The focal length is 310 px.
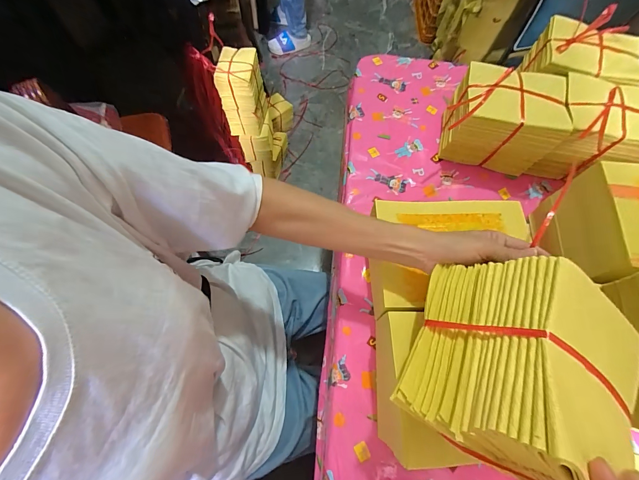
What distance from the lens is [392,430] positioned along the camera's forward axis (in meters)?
0.43

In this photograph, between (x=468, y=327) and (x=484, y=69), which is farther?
(x=484, y=69)

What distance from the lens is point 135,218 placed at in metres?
0.27

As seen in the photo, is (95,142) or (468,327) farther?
(468,327)

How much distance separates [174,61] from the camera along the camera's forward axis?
160.3 centimetres

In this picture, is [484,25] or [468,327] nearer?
[468,327]

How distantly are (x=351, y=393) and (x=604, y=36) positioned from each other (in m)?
0.74

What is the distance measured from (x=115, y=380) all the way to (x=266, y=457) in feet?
1.46

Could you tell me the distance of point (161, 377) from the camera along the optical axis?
0.788ft

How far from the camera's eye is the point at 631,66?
20.84 inches

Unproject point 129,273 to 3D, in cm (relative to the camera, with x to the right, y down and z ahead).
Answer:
(-14.3, 2.5, 23.4)

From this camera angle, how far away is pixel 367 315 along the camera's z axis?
0.49m

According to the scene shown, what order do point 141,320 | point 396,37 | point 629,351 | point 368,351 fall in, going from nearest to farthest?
point 141,320 → point 629,351 → point 368,351 → point 396,37

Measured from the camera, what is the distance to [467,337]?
286 millimetres

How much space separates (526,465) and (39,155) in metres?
0.39

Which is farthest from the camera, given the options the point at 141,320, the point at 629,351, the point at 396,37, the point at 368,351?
the point at 396,37

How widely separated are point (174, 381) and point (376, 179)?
46.0 cm

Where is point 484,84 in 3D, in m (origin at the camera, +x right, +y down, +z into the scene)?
(0.270, -0.255, 0.510)

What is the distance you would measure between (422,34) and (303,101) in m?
0.80

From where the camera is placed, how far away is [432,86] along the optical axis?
673 millimetres

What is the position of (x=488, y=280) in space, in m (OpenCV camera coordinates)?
(0.168, 0.040, 0.310)

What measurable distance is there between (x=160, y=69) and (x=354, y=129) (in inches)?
60.42

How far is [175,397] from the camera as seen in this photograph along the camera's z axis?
0.837 ft
